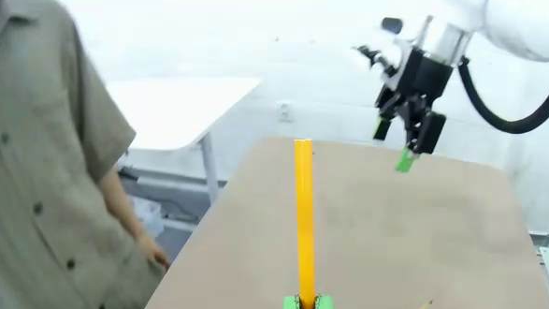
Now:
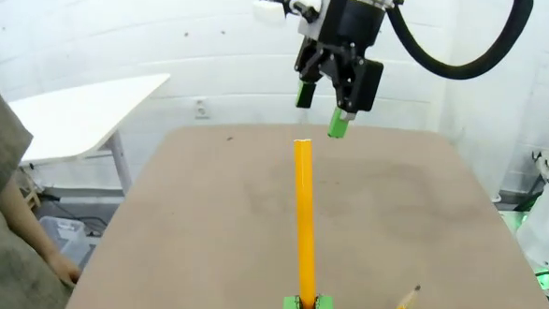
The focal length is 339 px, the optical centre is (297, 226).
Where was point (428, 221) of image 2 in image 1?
[471, 250]
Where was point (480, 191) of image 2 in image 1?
[523, 228]
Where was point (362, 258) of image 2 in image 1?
[409, 274]
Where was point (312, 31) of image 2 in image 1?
[391, 83]
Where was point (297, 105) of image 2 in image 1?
[374, 137]
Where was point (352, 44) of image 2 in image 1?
[423, 95]
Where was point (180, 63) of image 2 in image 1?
[267, 67]
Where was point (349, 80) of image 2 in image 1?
[418, 124]
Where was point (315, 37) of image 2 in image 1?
[393, 88]
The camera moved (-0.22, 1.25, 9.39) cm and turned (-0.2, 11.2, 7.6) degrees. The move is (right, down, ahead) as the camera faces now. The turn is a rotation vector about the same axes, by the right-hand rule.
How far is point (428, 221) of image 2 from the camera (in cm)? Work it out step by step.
Same point in image 1: (471, 250)
Lens distortion: too large to triangulate
Depth by eye ≈ 45.3 cm
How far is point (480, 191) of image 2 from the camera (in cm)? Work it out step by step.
Same point in image 1: (523, 228)
Lens distortion: too large to triangulate
Depth by eye ≈ 52.3 cm
